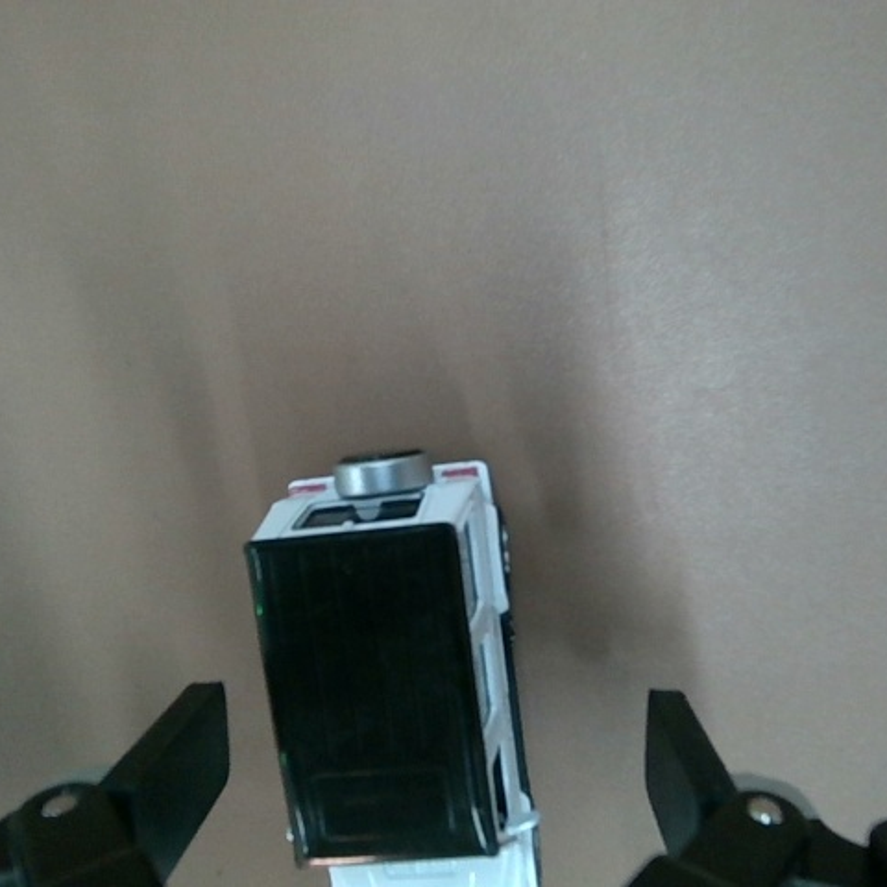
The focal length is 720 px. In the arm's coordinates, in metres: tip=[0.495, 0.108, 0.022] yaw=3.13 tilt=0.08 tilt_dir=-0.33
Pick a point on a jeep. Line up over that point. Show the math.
Jeep: pixel (390, 675)
Where the gripper would land: (443, 706)
Gap right in the picture ~ -0.006 m
Gap up in the picture ~ 0.020 m
Picture right, in the arm's axes = (cos(yaw), sin(yaw)) = (cos(3.13), sin(3.13)) = (-1.000, 0.012)
Picture up, in the arm's axes = (-sin(yaw), cos(yaw)) = (-0.012, -1.000)
Move = gap right * picture right + gap up * picture up = -0.006 * (-1.000, 0.012) + 0.020 * (-0.012, -1.000) = (0.006, -0.020) m
Goal = tip + move = (0.495, 0.108) + (0.006, -0.020) = (0.501, 0.088) m
Length of the move = sqrt(0.006**2 + (-0.020)**2) = 0.021 m
Lined up before the move (within 0.02 m)? 0.021 >= 0.02, so no
